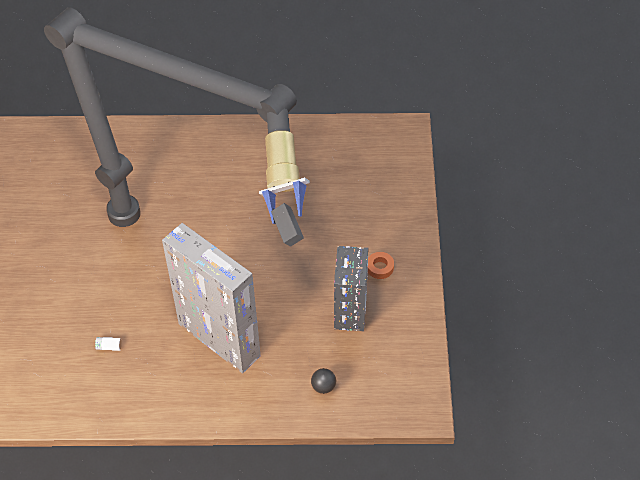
Find out if the ball located at <323, 380> is farther than 1.3 m from the camera
Yes or no?
Yes
Find out if the spot at pixel <201, 316> is farther than 1.3 m from the camera
Yes or no?
Yes
Find out if the box located at <287, 224> is farther than 1.4 m from the camera
Yes or no?
Yes
Find out if the spot at pixel <216, 329> is farther than 1 m from the camera
Yes or no?
Yes
Find out if the spot at pixel <251, 254> is farther than 6 m from the camera
Yes or no?
No
